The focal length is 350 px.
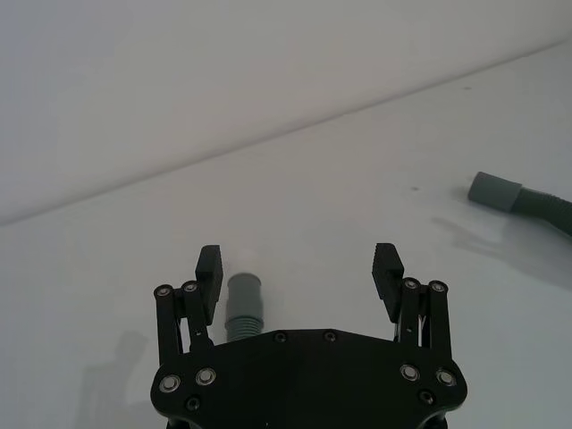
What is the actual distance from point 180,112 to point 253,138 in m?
0.087

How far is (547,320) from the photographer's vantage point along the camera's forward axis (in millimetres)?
219

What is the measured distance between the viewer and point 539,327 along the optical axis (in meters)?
0.216

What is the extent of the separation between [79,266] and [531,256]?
34.8 centimetres

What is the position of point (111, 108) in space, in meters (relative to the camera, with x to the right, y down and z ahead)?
(-0.155, -0.096, 0.311)

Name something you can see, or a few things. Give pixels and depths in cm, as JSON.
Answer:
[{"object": "grey cuff", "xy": [243, 302], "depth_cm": 23.8}]

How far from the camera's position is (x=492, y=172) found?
12.57 inches

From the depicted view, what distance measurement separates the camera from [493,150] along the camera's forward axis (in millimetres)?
342

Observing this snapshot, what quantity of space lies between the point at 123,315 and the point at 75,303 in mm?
41

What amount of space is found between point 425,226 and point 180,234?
0.203 m

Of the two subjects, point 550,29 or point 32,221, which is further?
point 550,29

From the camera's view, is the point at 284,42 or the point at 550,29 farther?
the point at 550,29

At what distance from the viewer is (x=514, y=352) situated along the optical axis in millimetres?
208

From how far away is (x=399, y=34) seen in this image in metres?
0.397

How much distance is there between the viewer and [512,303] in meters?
0.232

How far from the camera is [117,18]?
0.273 metres

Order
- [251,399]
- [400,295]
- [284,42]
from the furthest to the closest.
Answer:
[284,42], [400,295], [251,399]

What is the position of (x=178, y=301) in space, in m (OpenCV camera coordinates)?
(-0.043, 0.034, 0.140)
